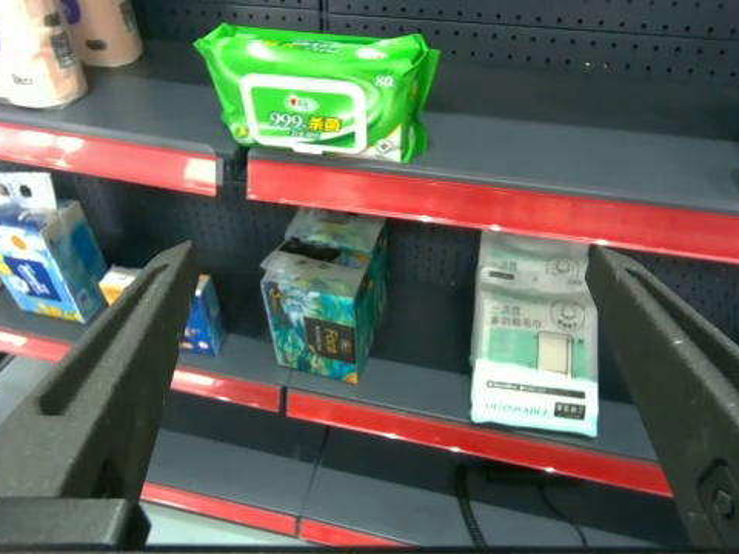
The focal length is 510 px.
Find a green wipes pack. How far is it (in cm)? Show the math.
Location: (314, 93)
Endpoints: (215, 87), (427, 99)
Size in the image = sqrt((427 - 215)**2 + (99 - 87)**2) = 212 px
True size ~ 19.0 cm
Depth = focal length * true size / size in the image = 510 * 19.0 / 212 = 45.7 cm
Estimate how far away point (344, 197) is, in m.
0.47
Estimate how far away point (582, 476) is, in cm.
68.7
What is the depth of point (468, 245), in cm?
85.1
